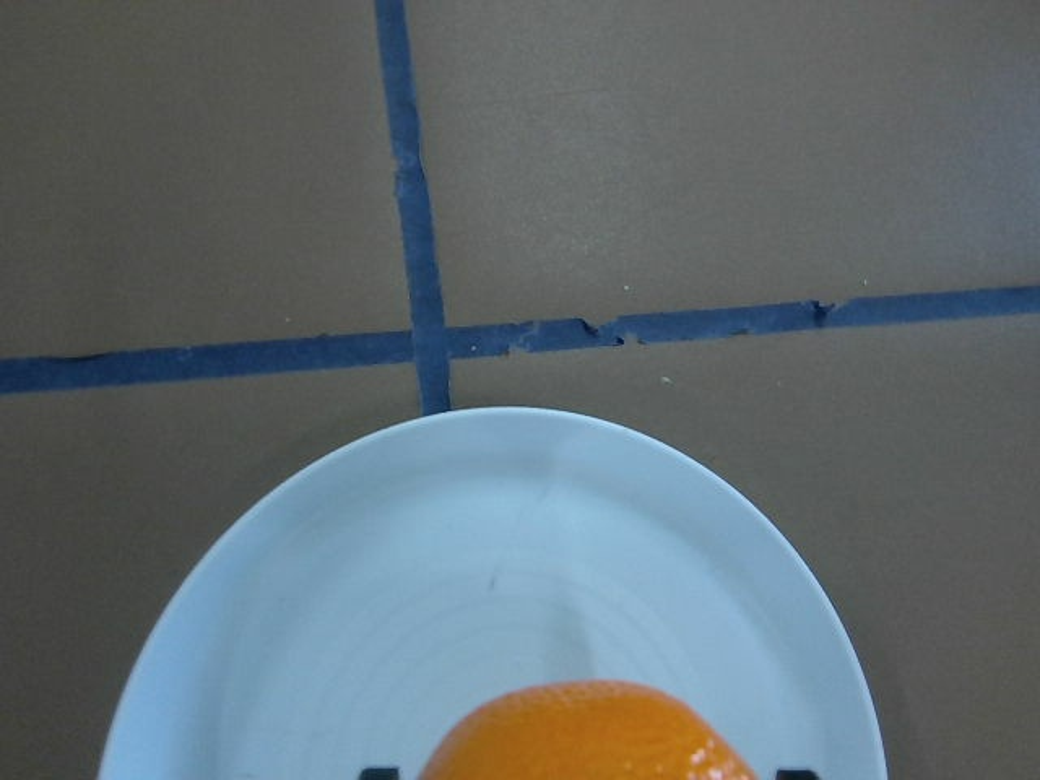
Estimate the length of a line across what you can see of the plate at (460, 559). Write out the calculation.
Real size ~ 16.6 cm
Edges: (177, 593), (823, 593)
Apparent size = 823 - 177 = 646 px
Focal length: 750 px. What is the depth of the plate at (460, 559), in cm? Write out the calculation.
Depth = focal length * real size / apparent size = 750 * 16.6 / 646 = 19.3 cm
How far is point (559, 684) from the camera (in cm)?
19.5
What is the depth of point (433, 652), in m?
0.20
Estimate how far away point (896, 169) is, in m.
0.26
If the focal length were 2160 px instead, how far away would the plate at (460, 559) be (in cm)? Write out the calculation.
Depth = focal length * real size / apparent size = 2160 * 16.6 / 646 = 55.5 cm
